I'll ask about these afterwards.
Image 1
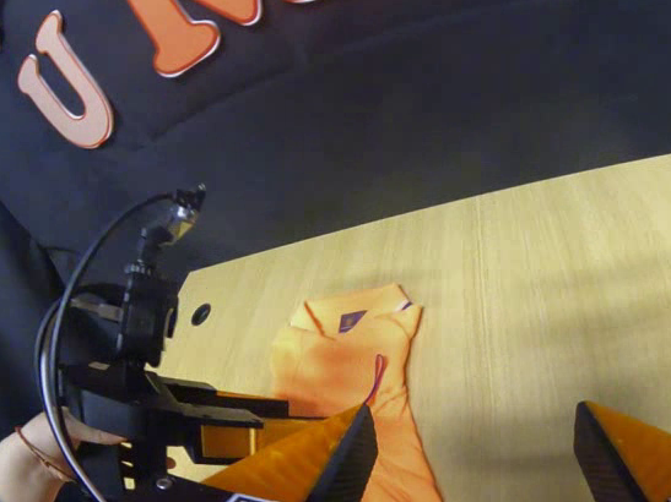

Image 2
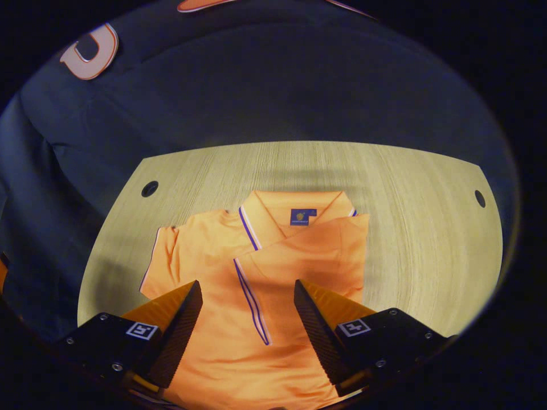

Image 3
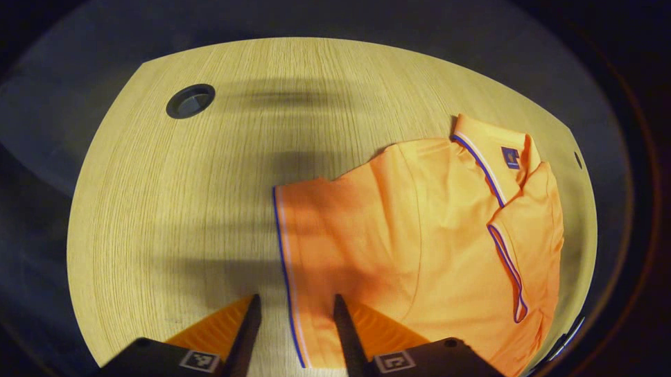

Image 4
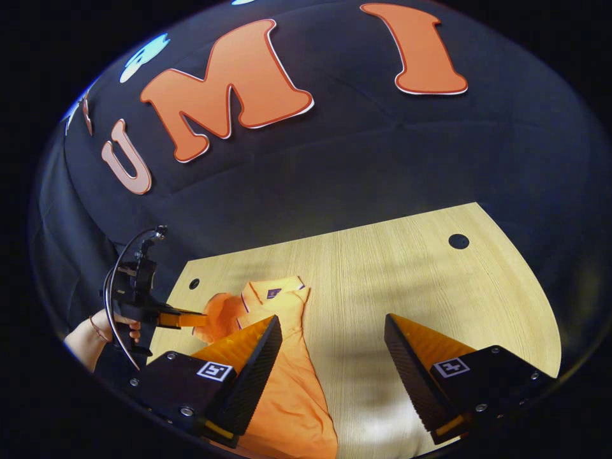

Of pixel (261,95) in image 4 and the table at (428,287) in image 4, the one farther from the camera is the table at (428,287) in image 4.
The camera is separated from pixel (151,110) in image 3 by 18.1cm.
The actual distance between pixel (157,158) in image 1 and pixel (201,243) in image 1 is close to 24.3cm.
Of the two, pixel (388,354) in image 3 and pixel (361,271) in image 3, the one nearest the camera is pixel (388,354) in image 3.
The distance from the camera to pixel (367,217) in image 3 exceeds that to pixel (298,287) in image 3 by 2.5cm.
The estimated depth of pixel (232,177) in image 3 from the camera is 16.9cm.
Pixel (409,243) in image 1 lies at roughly 54.3cm from the camera.
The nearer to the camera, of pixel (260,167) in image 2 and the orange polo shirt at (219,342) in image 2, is the orange polo shirt at (219,342) in image 2.
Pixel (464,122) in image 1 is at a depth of 42.1cm.
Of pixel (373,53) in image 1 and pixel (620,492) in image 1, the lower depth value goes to pixel (620,492) in image 1.
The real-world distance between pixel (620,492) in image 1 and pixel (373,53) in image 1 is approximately 43.4cm.
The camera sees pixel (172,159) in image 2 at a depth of 42.4cm.
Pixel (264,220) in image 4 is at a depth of 56.2cm.
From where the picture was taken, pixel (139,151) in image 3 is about 16.3cm away.
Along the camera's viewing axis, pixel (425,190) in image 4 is 42.3cm out.
